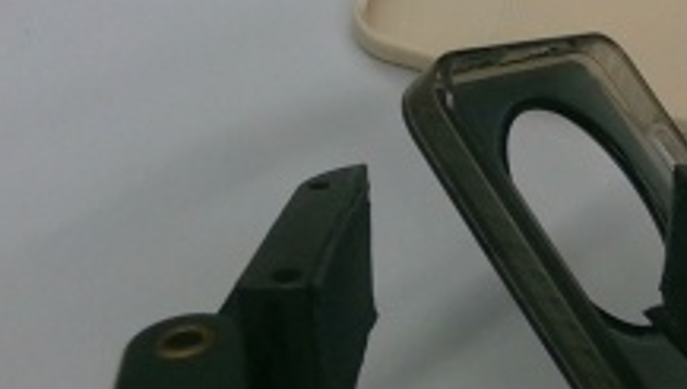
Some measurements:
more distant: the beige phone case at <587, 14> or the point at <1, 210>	The beige phone case at <587, 14>.
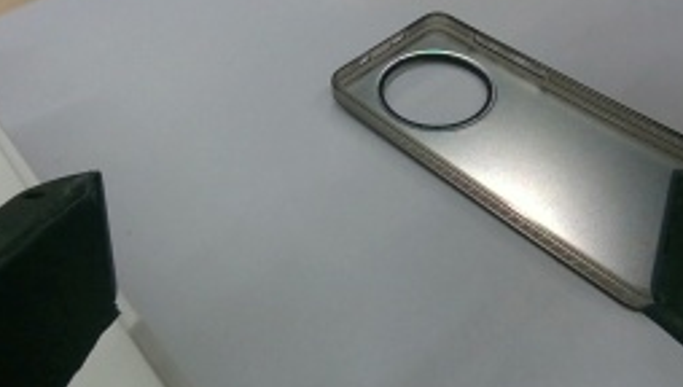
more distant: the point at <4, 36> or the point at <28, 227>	The point at <4, 36>.
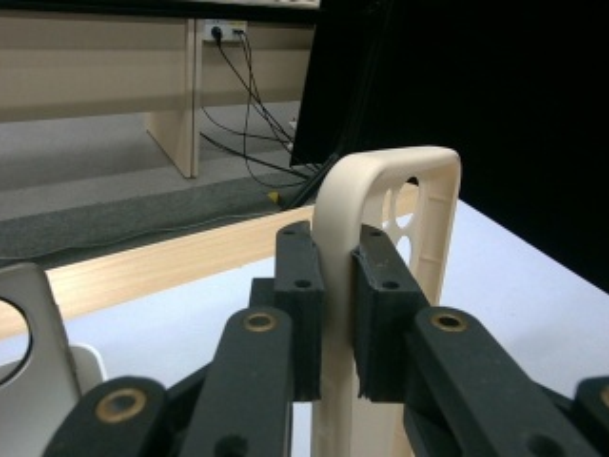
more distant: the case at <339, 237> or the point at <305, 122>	The point at <305, 122>.
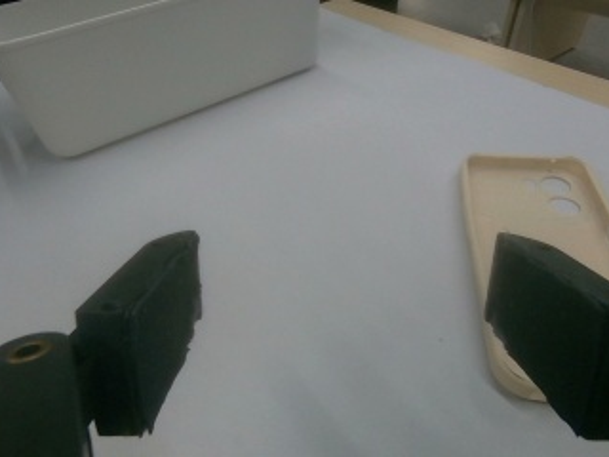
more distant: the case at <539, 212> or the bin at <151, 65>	The bin.
